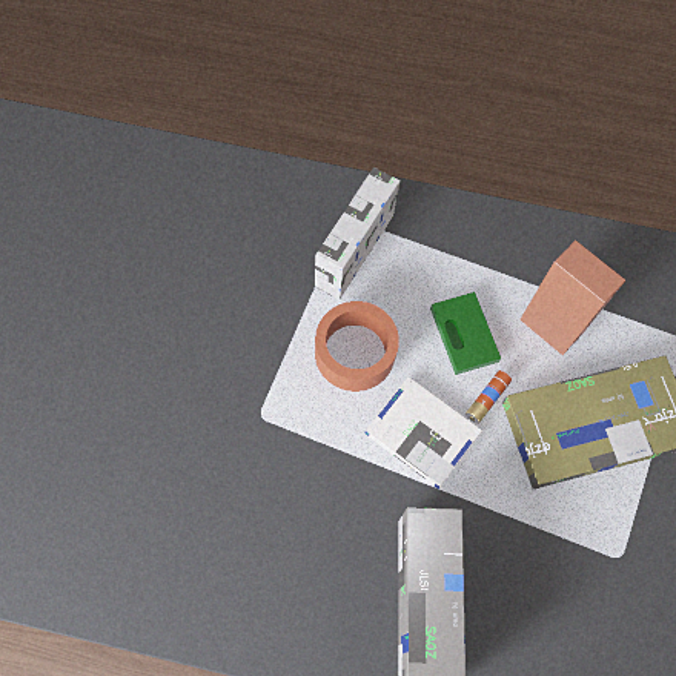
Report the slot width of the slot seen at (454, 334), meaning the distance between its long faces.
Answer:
~16 millimetres
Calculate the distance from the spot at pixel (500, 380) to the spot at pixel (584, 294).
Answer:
~162 millimetres
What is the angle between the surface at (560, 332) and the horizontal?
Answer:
~90°
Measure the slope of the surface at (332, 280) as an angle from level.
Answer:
~90°
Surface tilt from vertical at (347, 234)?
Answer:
~90°
